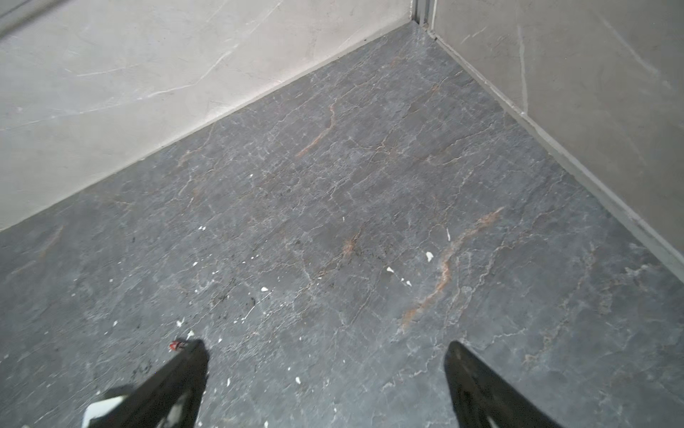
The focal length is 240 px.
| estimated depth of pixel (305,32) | 442 millimeters |
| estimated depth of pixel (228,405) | 268 millimeters |
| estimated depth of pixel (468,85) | 360 millimeters |
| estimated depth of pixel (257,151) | 413 millimeters |
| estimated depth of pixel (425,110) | 361 millimeters |
